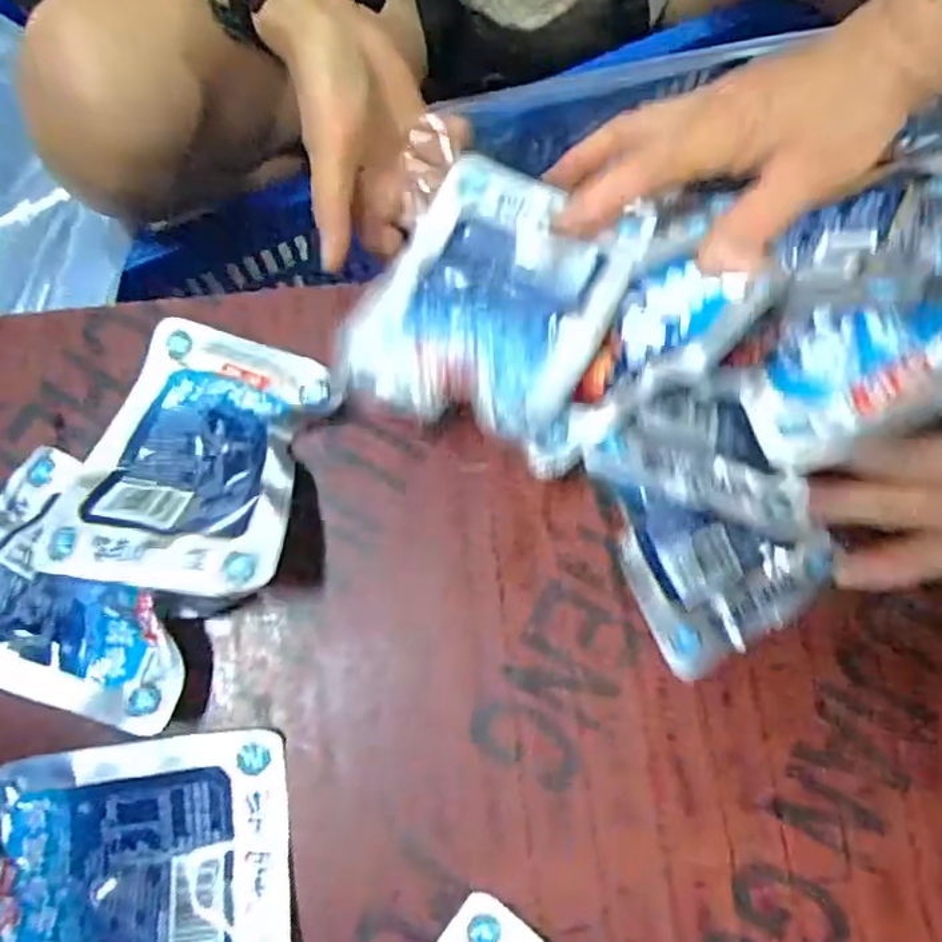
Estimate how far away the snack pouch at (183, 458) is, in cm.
31.9
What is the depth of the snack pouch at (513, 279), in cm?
32.5
